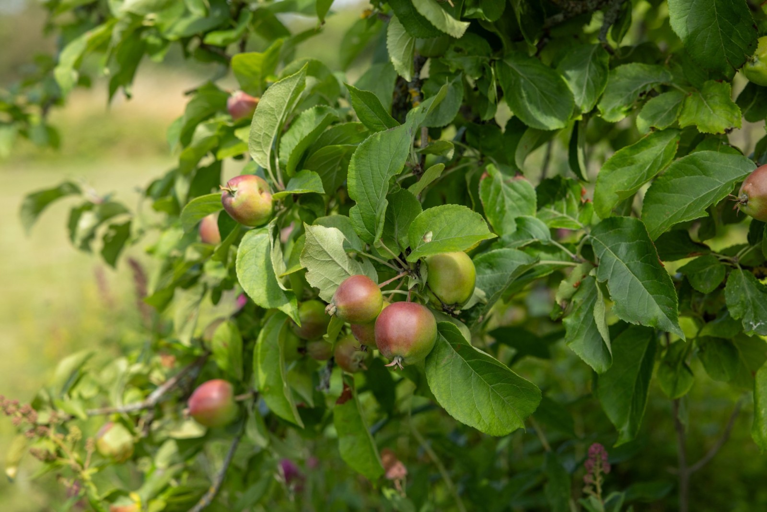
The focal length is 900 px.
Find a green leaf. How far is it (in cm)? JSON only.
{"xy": [376, 177], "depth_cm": 58.3}
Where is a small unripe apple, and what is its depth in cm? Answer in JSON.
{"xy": [406, 333], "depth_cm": 54.3}
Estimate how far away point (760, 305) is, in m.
0.607
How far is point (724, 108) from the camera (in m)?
0.612
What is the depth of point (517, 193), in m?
0.684
